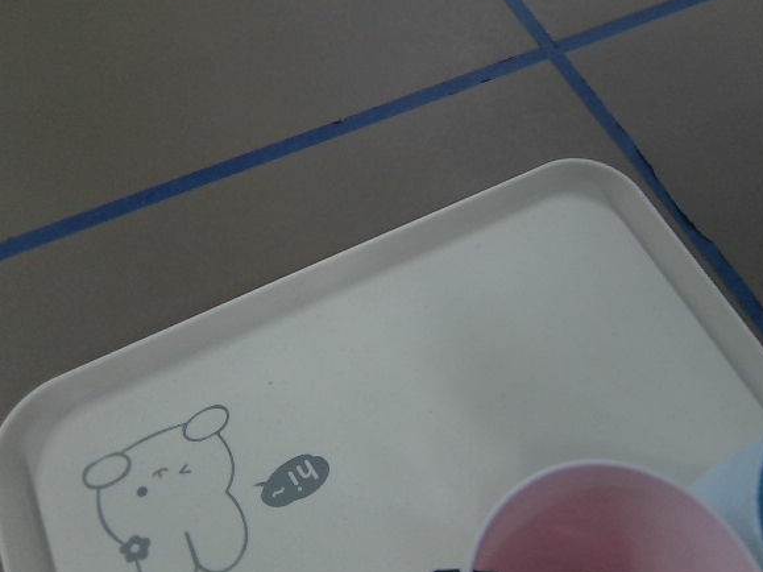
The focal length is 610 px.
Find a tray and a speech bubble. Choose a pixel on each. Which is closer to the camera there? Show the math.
Tray: at (395, 299), depth ~ 28.4 cm
Speech bubble: at (293, 479), depth ~ 24.8 cm
Compare the depths: 24.8 < 28.4
Answer: speech bubble
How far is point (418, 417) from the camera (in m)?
0.261
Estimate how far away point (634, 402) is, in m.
0.268
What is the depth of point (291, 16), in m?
0.361
